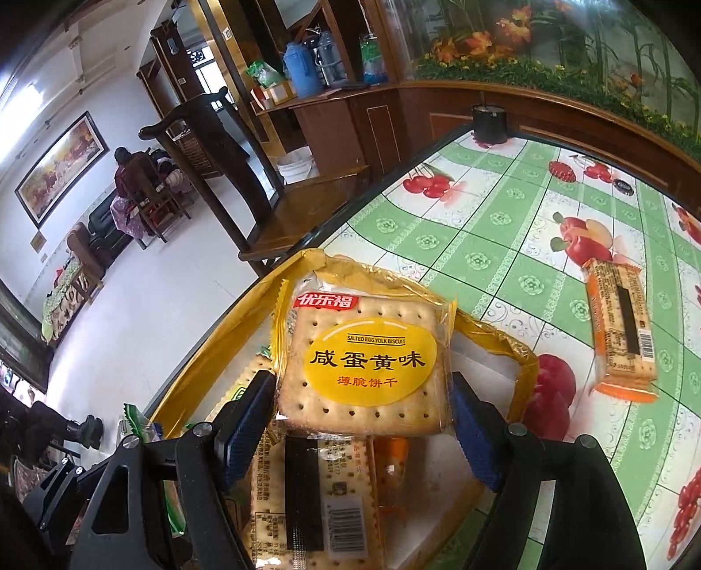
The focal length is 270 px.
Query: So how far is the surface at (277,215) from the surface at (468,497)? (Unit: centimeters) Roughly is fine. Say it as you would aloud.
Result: Ninety-four centimetres.
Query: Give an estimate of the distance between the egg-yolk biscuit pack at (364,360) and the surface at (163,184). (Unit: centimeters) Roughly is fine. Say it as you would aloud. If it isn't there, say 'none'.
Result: Three hundred thirteen centimetres.
